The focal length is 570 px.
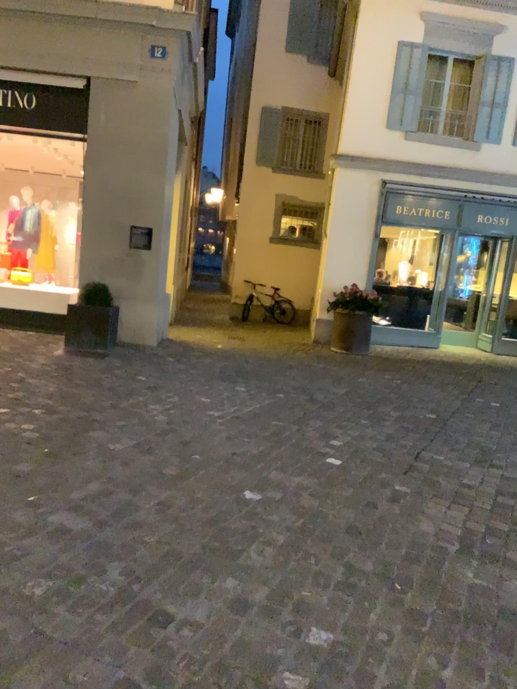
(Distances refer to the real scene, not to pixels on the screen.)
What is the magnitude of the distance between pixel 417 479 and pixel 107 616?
7.16ft

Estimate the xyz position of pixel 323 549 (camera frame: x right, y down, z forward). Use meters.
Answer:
(0.30, 0.96, 2.60)

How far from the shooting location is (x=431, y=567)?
8.28 feet

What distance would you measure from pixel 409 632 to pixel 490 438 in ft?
9.34

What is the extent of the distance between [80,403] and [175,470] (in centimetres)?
140

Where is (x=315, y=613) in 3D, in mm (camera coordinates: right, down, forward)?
(213, 1025, 2127)

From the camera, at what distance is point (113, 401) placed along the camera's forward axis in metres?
4.52

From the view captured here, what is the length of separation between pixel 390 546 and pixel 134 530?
118cm

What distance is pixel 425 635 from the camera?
81.5 inches

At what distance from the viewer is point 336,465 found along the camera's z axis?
367cm

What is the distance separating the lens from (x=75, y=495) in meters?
2.88

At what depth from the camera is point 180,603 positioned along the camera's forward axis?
2109mm

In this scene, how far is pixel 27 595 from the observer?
6.84 feet

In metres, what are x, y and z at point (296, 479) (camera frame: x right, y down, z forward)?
(0.23, 0.84, 3.38)

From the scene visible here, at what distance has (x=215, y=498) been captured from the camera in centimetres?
302

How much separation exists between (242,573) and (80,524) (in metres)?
0.79

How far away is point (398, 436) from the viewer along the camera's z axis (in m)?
4.47
